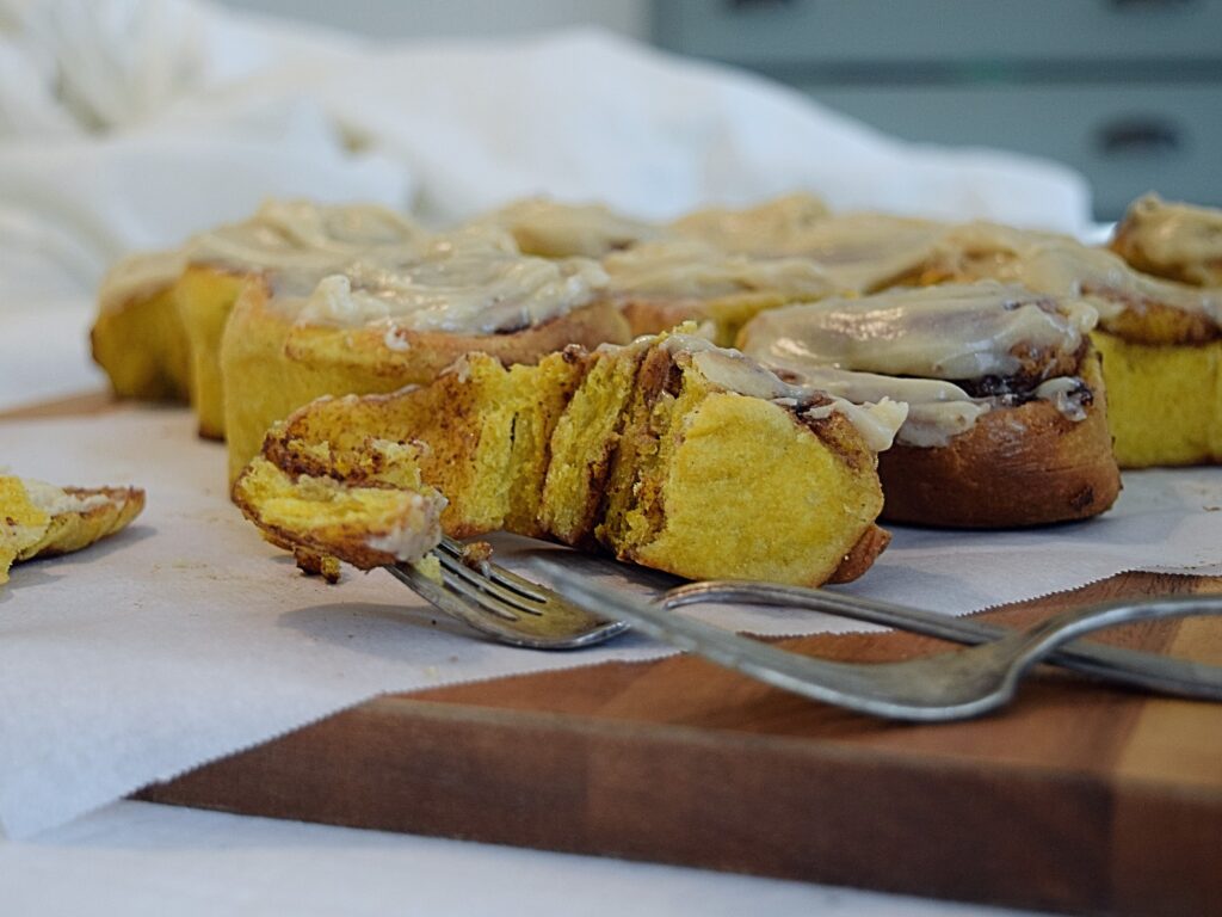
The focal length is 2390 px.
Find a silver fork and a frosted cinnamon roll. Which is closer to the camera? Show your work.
Silver fork: pixel (506, 604), depth ≈ 47.1 cm
Frosted cinnamon roll: pixel (401, 324), depth ≈ 55.8 cm
Comparison: 47.1 < 55.8
Closer to the camera: silver fork
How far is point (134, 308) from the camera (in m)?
0.724
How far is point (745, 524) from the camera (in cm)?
49.2
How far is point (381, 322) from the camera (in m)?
0.560
